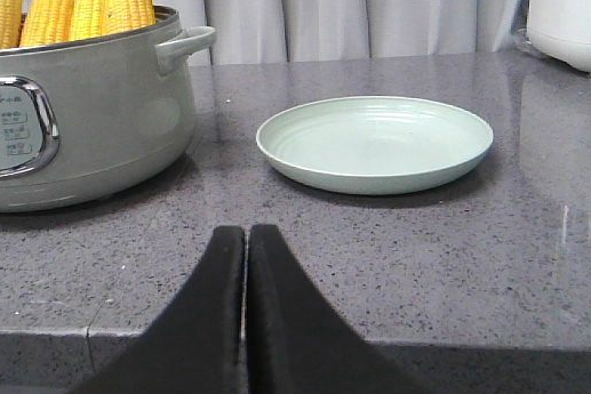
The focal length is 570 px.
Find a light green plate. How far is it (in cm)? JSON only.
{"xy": [353, 144], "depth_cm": 52.2}
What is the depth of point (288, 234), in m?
0.39
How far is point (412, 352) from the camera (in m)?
0.29
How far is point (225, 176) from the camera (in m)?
0.49
